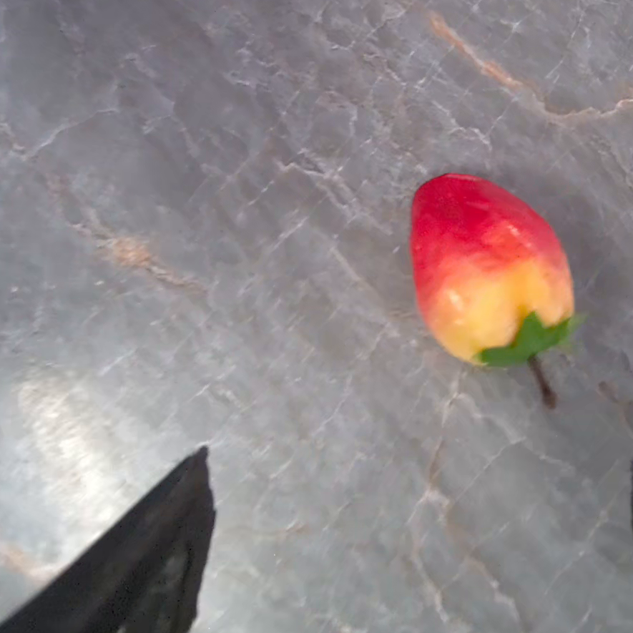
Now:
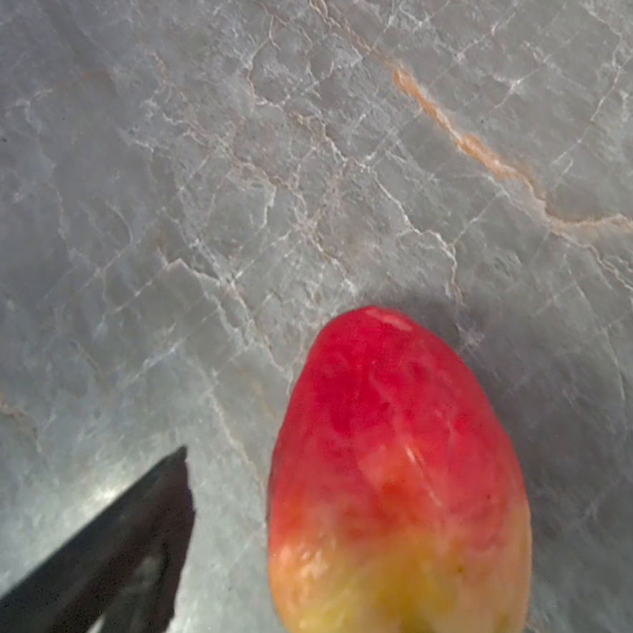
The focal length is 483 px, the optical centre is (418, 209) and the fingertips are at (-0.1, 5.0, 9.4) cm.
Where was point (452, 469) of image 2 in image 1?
[534, 233]
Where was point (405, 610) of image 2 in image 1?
[519, 300]
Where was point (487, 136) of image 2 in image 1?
[501, 62]
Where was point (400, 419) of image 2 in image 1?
[496, 214]
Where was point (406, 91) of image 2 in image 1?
[440, 33]
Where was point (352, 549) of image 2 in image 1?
[487, 277]
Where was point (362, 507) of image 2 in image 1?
[487, 256]
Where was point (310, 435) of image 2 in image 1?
[443, 231]
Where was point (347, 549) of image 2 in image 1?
[484, 277]
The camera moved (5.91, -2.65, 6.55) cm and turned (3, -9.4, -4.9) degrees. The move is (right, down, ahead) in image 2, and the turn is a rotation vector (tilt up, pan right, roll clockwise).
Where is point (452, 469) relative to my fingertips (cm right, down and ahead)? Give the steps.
In image 1: (534, 233)
Lens distortion: small
Without the rotation = (534, 233) rotated by (-3, 9.4, 4.9) degrees = (619, 274)
Disparity in y = 274 - 469 = -195 px
Pixels from centre = 274 - 209 = 65 px
Depth = (focal length · move down - pixels from centre · move ahead) / disparity = (483 · (-2.65) - 65 · 6.55) / (-195) = (-1279.95 - 425.75) / (-195) = -1705.7 / (-195) = 8.7 cm
Right of the camera ≈ 0.6 cm
Down from the camera ≈ 4.4 cm
Offset = (right, down, depth) - fingertips = (0.6, 4.4, 8.7) - (-0.1, 5.0, 9.4) = (0.7, -0.6, -0.7) cm
Would closing now pinch that exact spot? yes
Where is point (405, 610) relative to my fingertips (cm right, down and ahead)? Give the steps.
In image 1: (519, 300)
Lens distortion: small
Without the rotation = (519, 300) rotated by (-3, 9.4, 4.9) degrees = (597, 344)
Disparity in y = 344 - 610 = -266 px
Pixels from centre = 344 - 209 = 135 px
Depth = (focal length · move down - pixels from centre · move ahead) / disparity = (483 · (-2.65) - 135 · 6.55) / (-266) = (-1279.95 - 884.25) / (-266) = -2164.2 / (-266) = 8.1 cm
Right of the camera ≈ -0.2 cm
Down from the camera ≈ 6.3 cm
Offset = (right, down, depth) - fingertips = (-0.2, 6.3, 8.1) - (-0.1, 5.0, 9.4) = (-0.1, 1.3, -1.3) cm
Would closing now pinch that exact spot? yes
